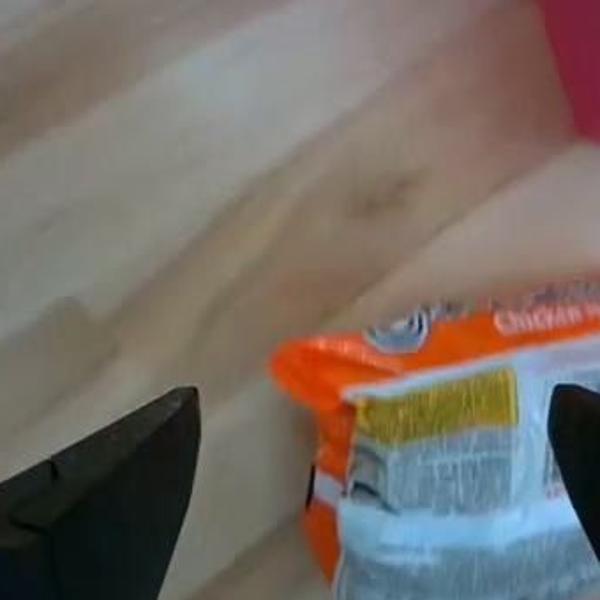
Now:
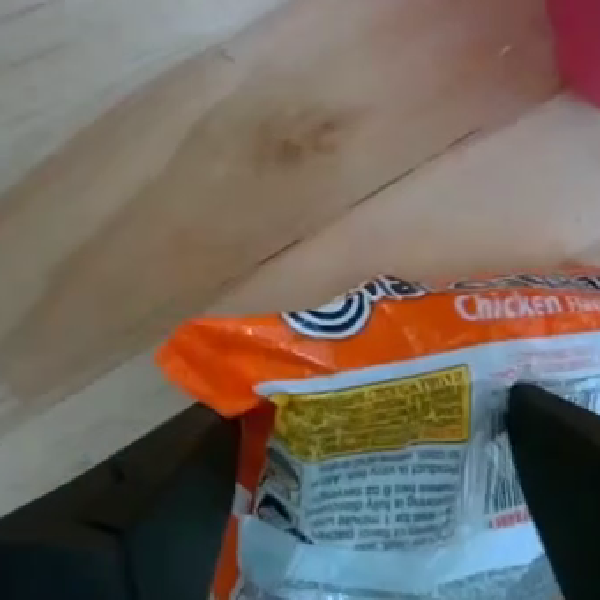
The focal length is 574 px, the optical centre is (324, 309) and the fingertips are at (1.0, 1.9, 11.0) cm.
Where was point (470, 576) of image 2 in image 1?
[532, 535]
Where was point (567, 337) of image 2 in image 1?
[591, 337]
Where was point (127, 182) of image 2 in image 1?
[257, 241]
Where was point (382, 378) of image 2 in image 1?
[442, 379]
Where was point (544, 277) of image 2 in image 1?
[567, 291]
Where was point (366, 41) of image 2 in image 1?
[425, 119]
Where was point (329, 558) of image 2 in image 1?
[413, 525]
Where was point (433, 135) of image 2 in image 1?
[481, 182]
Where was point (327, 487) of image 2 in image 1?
[407, 467]
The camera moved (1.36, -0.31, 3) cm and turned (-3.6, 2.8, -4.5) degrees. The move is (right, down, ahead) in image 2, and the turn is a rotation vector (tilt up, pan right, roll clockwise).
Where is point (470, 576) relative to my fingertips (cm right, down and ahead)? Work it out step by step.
In image 1: (532, 535)
Lens distortion: small
Corrected for the turn = (532, 535) rotated by (3.6, -2.8, 4.5) degrees = (480, 505)
Parallax in y = 505 - 576 = -71 px
Pixels from centre = 505 - 309 = 196 px
Depth = (focal length × move down - pixels from centre × move ahead) / parallax = (574 × (-0.31) - 196 × 3) / (-71) = (-177.94 - 588) / (-71) = -765.94 / (-71) = 10.8 cm
Right of the camera = (x - centre x) × depth / focal length = (470 - 324) × 10.8 / 574 = 2.7 cm
Down from the camera = (y - centre y) × depth / focal length = (576 - 309) × 10.8 / 574 = 5.0 cm
Offset = (right, down, depth) - fingertips = (2.7, 5.0, 10.8) - (1.0, 1.9, 11.0) = (1.7, 3.1, -0.2) cm
If I closed now, would that point be between the fingertips? no
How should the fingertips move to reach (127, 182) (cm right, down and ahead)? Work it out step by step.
In image 1: (257, 241)
Lens distortion: small
Corrected for the turn = (257, 241) rotated by (3.6, -2.8, 4.5) degrees = (235, 197)
Parallax in x = 235 - 127 = 108 px
Pixels from centre = 235 - 324 = -89 px
Depth = (focal length × move right - pixels from centre × move ahead) / parallax = (574 × 1.36 - (-89) × 3) / 108 = (780.64 - (-267)) / 108 = 1047.64 / 108 = 9.7 cm
Right of the camera = (x - centre x) × depth / focal length = (127 - 324) × 9.7 / 574 = -3.3 cm
Down from the camera = (y - centre y) × depth / focal length = (182 - 309) × 9.7 / 574 = -2.1 cm
Offset = (right, down, depth) - fingertips = (-3.3, -2.1, 9.7) - (1.0, 1.9, 11.0) = (-4.3, -4.0, -1.3) cm
If I closed now, would that point be between the fingertips? no
